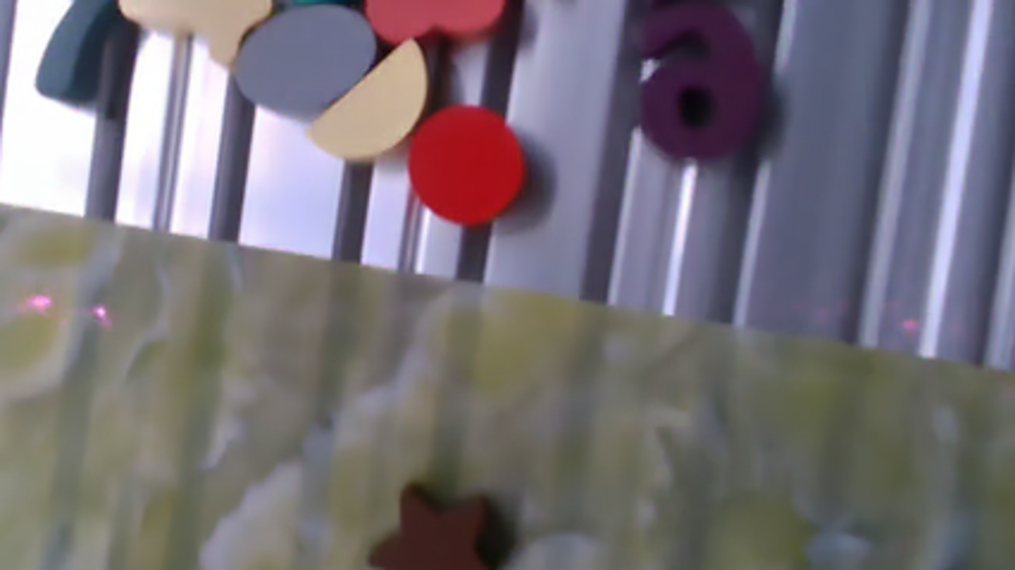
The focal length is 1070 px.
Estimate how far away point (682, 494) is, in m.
0.336
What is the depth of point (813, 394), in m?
0.333
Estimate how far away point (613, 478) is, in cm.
33.7
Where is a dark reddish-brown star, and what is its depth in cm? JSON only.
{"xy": [430, 554], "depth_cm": 32.7}
